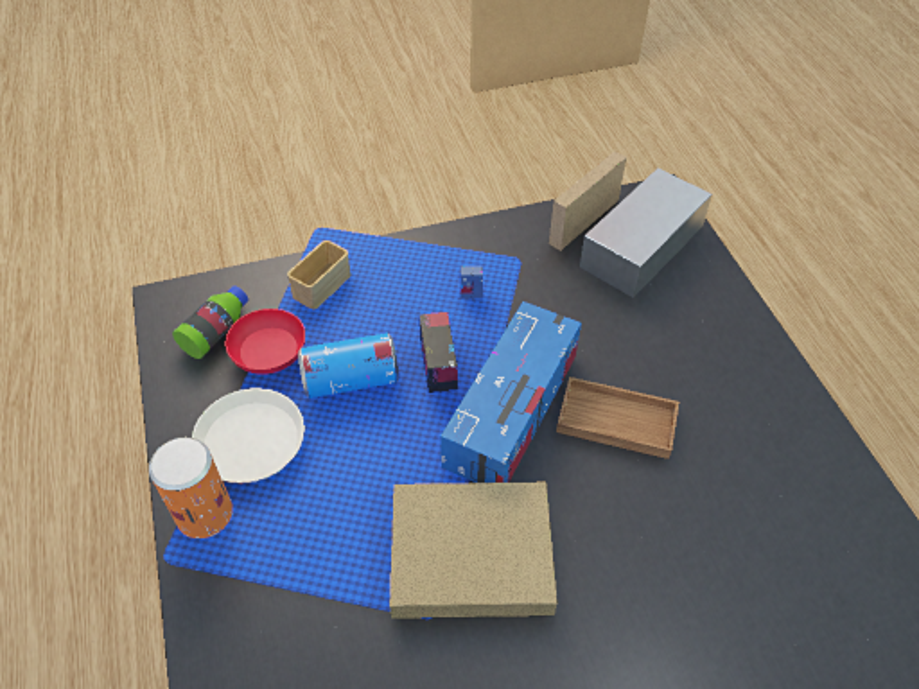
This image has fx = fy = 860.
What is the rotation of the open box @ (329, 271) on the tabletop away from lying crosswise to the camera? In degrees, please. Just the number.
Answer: 56
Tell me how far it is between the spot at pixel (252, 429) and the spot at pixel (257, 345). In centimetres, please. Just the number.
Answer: 14
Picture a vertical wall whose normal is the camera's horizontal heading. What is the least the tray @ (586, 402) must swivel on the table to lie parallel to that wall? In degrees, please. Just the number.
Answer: 16
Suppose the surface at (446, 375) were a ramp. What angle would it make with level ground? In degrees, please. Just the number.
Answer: 89
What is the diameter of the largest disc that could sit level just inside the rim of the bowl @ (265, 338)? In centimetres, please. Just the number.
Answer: 10
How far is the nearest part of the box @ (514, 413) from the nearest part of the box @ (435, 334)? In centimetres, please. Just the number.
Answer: 4
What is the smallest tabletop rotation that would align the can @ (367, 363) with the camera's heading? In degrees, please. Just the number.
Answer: 77
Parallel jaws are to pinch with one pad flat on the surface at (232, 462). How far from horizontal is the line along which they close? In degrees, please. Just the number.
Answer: 90
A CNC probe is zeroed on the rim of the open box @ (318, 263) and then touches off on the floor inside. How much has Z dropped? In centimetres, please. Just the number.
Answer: 4
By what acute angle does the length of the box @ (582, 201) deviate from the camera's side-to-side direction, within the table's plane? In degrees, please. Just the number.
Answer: 48
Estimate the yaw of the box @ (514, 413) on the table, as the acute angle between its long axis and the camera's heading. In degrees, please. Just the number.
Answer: 27
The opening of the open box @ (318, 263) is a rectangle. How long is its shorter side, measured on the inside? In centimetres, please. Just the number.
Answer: 4
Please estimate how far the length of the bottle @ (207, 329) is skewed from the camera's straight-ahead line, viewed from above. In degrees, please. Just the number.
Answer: 31
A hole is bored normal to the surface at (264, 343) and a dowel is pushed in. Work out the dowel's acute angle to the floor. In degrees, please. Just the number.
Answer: 90
